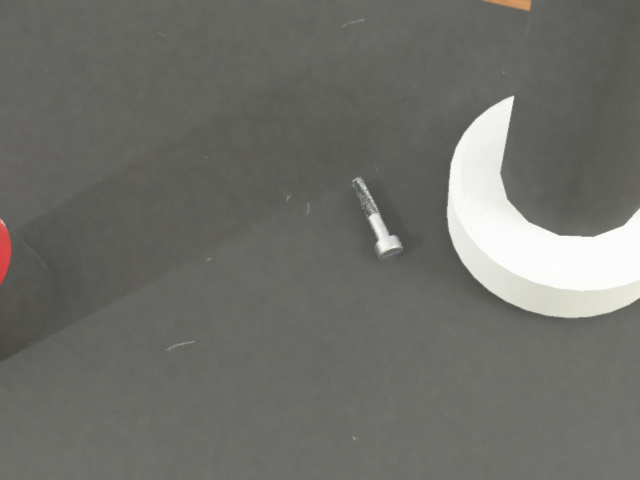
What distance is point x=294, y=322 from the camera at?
31 cm
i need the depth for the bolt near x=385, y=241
31 cm
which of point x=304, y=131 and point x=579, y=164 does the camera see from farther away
Point x=304, y=131
